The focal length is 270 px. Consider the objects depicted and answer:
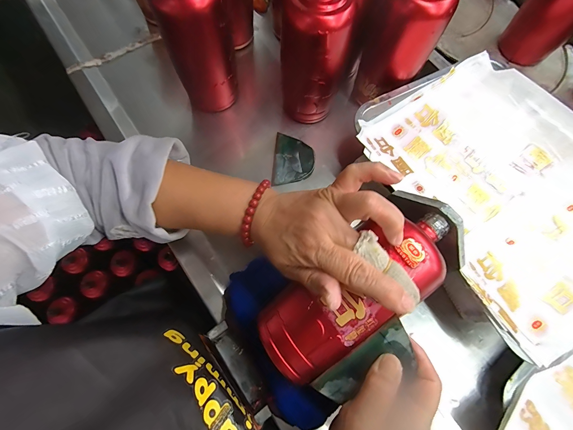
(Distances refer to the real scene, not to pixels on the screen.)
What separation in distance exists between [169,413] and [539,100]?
549 mm

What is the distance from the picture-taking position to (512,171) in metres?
0.348

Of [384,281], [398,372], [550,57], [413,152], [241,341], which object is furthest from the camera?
[550,57]

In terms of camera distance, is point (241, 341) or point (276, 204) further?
point (241, 341)

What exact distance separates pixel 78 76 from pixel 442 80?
561 mm

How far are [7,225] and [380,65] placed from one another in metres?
0.424

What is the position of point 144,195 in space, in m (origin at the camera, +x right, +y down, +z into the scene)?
(-0.125, -0.017, 0.239)

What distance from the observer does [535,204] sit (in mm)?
335

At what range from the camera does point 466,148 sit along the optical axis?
35.6 centimetres

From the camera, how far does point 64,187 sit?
226mm

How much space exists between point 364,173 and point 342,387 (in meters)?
0.177

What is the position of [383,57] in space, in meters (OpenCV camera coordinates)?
(0.127, -0.208, 0.358)

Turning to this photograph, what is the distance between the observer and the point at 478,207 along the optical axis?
0.331m

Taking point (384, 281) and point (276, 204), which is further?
point (276, 204)

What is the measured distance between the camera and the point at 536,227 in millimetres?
324

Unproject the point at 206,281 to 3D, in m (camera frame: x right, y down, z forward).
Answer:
(-0.144, 0.120, 0.488)

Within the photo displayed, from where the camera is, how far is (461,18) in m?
0.467

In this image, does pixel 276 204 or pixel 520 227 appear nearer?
pixel 276 204

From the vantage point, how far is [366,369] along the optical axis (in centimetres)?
22.2

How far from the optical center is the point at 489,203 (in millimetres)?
333

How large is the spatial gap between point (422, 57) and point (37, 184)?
16.91 inches

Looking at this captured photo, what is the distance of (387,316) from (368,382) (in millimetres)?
53

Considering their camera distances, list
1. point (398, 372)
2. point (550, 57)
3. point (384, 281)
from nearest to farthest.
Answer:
point (384, 281)
point (398, 372)
point (550, 57)
